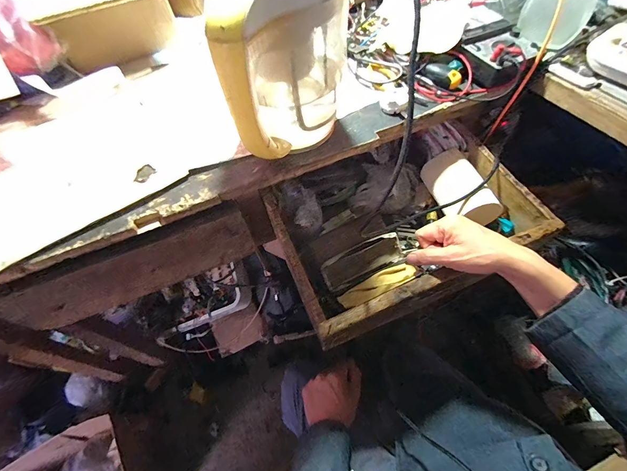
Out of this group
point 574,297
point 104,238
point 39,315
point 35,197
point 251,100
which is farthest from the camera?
point 39,315

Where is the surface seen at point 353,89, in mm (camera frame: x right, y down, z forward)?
(65, -245, 510)

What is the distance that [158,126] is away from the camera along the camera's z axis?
0.50 m

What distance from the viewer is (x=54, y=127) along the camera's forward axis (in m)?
0.52

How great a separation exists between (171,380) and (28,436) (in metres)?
0.42

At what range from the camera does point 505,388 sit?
953 mm

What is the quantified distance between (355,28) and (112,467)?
1217 mm

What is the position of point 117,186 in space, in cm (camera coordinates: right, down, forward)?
(-28.5, -7.2, 43.5)

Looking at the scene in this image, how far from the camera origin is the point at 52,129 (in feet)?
1.69

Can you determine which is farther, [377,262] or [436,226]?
[377,262]

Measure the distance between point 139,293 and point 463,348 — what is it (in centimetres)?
96.6

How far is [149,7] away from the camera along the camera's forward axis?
0.56m

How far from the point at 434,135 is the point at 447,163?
0.242 feet

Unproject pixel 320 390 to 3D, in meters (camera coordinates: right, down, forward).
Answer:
(0.010, 0.253, 0.508)

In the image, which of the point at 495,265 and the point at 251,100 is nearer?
the point at 251,100

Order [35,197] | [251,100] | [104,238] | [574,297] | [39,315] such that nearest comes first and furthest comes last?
[251,100] < [574,297] < [104,238] < [35,197] < [39,315]

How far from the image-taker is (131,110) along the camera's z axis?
0.52m

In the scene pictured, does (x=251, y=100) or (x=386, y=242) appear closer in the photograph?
(x=251, y=100)

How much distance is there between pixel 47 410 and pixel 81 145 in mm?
933

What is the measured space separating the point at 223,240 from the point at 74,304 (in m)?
0.26

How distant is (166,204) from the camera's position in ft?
1.35

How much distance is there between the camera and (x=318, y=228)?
0.56 m

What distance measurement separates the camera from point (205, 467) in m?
0.91
